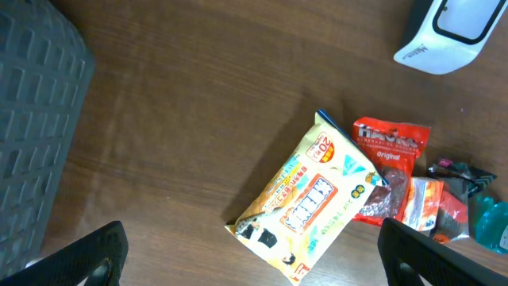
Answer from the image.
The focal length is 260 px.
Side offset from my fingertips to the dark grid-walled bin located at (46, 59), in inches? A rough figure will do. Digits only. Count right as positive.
-8
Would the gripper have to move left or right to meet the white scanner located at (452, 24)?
right
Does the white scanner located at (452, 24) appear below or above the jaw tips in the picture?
Above
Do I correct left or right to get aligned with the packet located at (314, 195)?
right
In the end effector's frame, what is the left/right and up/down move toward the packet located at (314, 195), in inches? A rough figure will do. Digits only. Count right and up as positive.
[3, -6]
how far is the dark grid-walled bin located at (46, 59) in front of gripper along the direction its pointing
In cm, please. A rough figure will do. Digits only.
18
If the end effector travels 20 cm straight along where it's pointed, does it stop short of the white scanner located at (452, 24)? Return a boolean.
True
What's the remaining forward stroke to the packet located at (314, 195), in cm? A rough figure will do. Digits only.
21
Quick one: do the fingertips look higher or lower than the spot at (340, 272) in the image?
Higher
